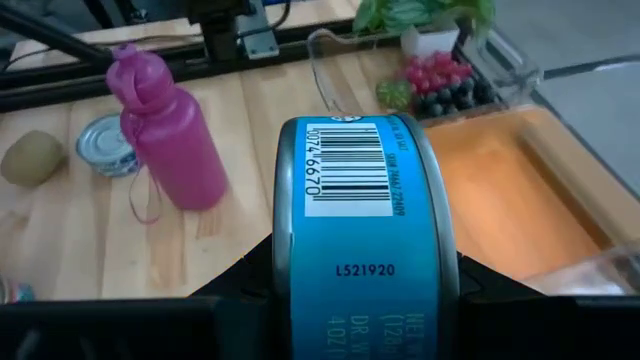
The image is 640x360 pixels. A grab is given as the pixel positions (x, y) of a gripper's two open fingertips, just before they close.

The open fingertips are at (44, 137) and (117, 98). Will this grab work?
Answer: No

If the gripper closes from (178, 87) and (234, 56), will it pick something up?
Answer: No

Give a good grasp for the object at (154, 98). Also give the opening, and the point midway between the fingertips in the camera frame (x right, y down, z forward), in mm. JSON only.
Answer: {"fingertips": [[111, 106], [177, 71]], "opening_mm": 60, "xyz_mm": [-142, -74, 267]}

